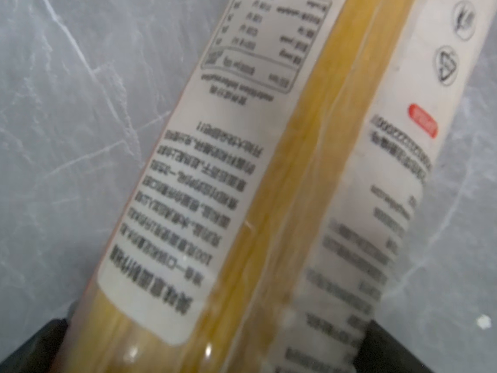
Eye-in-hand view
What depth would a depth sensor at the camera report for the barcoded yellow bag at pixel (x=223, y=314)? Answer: 0.066 metres
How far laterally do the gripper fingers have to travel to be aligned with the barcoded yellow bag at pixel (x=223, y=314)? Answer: right by 0.003 metres
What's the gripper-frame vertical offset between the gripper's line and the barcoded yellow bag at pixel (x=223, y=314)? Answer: up by 0.031 metres
